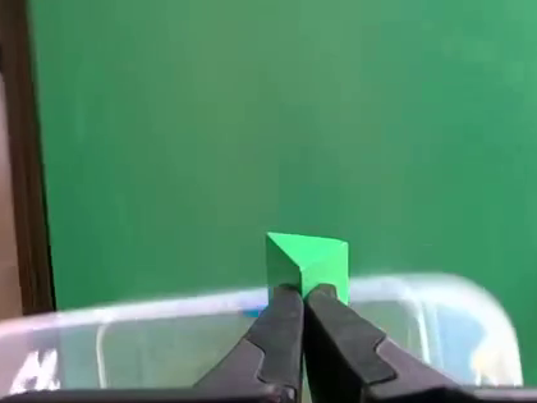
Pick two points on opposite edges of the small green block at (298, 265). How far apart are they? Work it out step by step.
Actual span ≈ 2.3 cm
Edges: (267, 264), (348, 269)
Span in pixels = √((348 - 267)² + (269 - 264)²) = 81 px
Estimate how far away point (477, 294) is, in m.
0.209
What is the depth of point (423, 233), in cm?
21.3
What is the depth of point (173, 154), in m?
0.235
